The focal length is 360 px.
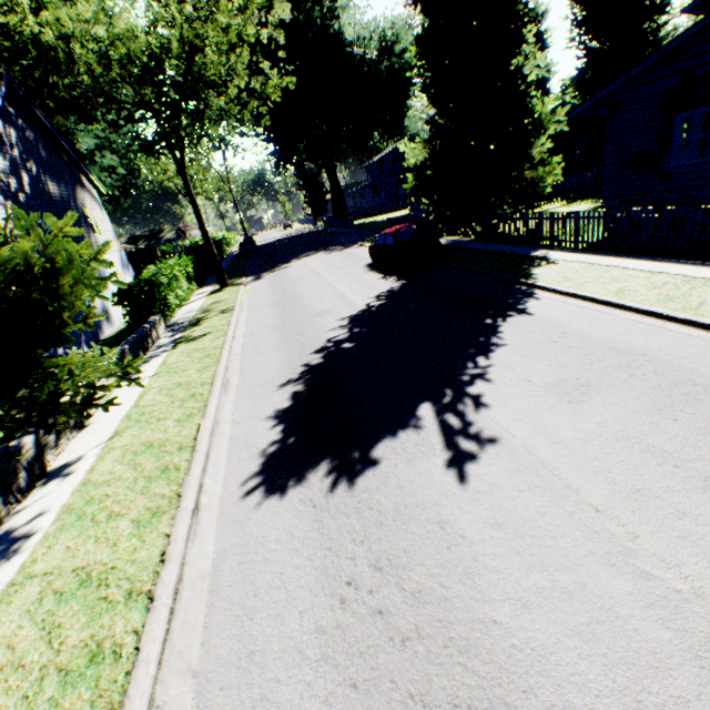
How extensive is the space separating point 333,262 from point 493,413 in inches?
735

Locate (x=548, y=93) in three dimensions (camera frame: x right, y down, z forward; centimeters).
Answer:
(2157, -2912, 3956)

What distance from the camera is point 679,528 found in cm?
324

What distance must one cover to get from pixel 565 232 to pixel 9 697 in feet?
53.1

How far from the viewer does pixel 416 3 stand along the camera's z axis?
48.3 ft

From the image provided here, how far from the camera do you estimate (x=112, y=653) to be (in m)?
3.24

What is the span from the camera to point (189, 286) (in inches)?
858

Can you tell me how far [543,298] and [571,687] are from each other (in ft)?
27.2

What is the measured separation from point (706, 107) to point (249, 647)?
17.9 m

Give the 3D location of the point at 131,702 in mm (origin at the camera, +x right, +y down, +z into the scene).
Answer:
(-1797, 2796, 2854)

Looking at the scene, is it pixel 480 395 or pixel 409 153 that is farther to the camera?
pixel 409 153

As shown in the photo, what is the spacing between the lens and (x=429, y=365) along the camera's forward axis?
281 inches

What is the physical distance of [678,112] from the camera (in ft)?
38.7

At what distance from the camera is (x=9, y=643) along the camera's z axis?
355cm

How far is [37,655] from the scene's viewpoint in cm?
338

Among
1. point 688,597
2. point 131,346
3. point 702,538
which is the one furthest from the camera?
point 131,346

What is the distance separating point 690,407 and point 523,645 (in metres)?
3.86

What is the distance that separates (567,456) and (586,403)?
1.21 metres

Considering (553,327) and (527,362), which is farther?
(553,327)

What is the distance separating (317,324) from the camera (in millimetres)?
11289

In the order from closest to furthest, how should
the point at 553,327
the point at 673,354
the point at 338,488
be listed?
the point at 338,488
the point at 673,354
the point at 553,327

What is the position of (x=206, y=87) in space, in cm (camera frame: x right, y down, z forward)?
(-644, -1165, 1544)

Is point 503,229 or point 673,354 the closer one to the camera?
point 673,354
